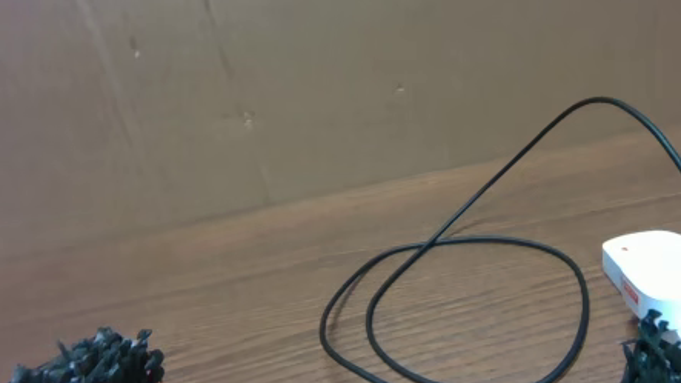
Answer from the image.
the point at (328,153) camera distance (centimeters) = 64
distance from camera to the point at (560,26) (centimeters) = 55
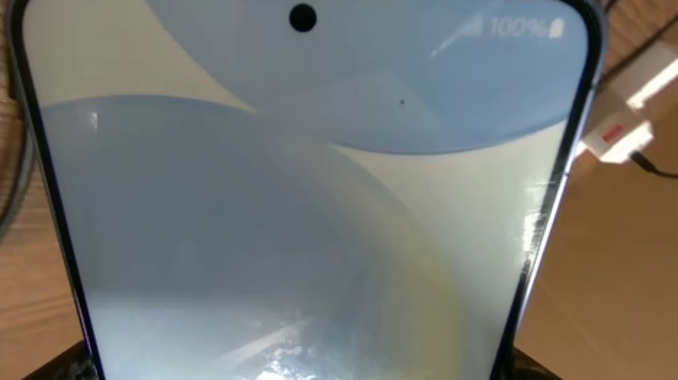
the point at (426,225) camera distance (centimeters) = 7
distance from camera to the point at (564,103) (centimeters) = 6
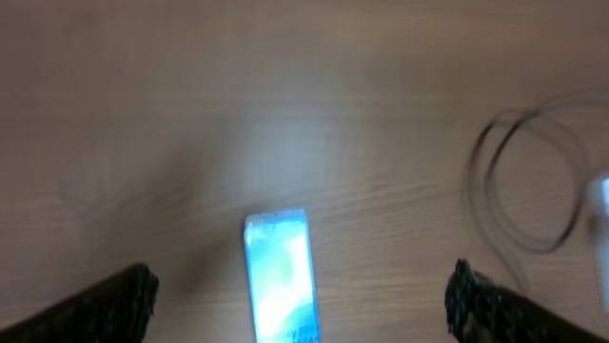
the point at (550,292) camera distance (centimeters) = 46
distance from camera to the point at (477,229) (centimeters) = 43
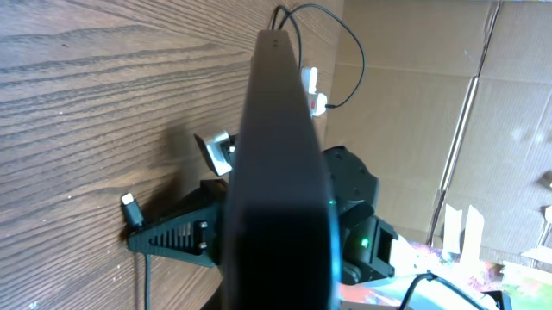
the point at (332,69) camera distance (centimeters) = 97
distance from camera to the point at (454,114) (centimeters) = 91
